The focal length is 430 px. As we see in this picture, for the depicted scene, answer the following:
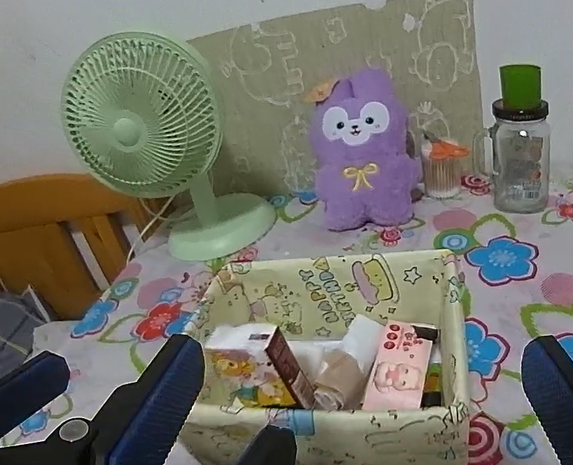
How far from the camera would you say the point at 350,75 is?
2.011ft

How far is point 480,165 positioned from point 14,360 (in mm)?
1038

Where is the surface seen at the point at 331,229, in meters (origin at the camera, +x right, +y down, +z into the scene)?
(0.061, -0.004, 0.590)

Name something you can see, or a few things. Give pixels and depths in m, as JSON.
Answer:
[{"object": "green desk fan", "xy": [149, 136], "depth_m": 0.478}, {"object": "yellow fabric basket", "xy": [401, 443], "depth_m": 0.215}, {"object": "green cap", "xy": [520, 86], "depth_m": 0.433}, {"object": "purple plush toy", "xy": [362, 149], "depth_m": 0.545}]

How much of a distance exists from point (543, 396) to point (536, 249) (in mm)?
412

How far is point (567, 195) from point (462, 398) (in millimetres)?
449

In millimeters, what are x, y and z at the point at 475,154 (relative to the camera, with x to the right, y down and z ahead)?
(294, -123, 622)

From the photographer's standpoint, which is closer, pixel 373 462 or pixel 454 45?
pixel 373 462

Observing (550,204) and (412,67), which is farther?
(412,67)

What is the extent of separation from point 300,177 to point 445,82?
0.930 ft

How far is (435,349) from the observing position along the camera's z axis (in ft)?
1.068

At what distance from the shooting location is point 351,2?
55.6 cm

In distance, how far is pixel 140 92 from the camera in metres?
0.453

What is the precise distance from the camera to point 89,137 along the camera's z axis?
50.1 cm

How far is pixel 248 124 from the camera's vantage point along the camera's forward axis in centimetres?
69.4

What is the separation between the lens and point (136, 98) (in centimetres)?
45.6

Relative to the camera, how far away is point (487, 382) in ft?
1.017

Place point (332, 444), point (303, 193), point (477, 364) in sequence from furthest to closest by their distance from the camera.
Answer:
point (303, 193), point (477, 364), point (332, 444)
